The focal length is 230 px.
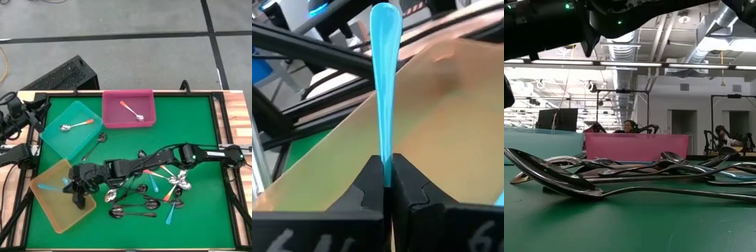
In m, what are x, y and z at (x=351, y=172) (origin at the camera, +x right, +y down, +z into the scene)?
(-0.028, 0.048, 0.233)

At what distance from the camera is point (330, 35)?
0.56 metres

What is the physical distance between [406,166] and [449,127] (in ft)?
0.53

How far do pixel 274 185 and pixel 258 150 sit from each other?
0.382ft

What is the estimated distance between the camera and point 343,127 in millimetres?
216

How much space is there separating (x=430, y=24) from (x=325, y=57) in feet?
0.72

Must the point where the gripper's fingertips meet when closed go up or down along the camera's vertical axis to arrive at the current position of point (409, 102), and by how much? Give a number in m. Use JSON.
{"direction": "up", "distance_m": 0.044}

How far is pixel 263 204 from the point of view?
201mm

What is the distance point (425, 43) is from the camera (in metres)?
0.35

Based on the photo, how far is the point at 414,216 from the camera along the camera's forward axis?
0.202 feet

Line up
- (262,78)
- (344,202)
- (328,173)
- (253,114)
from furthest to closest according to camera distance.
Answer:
(262,78) → (253,114) → (328,173) → (344,202)

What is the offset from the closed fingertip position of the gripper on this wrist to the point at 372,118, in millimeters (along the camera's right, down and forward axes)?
(-6, -27, 117)

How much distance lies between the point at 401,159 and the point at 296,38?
0.20m

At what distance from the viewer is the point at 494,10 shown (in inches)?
12.66

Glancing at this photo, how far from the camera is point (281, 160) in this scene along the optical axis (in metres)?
0.33

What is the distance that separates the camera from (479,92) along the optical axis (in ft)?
0.78

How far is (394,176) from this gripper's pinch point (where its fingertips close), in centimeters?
2.7

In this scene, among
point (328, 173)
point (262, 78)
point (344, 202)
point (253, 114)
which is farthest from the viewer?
point (262, 78)

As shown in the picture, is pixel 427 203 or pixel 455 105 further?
pixel 455 105

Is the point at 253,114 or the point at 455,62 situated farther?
the point at 253,114

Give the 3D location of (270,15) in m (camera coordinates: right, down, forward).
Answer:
(-0.492, -0.506, 0.992)

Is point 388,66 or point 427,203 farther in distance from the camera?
point 388,66

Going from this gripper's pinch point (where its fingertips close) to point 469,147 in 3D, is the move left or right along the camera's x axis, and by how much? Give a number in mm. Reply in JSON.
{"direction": "right", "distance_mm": 84}

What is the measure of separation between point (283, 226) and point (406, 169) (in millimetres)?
59

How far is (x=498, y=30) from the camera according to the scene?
0.28 meters

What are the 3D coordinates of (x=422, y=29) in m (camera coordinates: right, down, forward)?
(0.072, -0.158, 0.380)
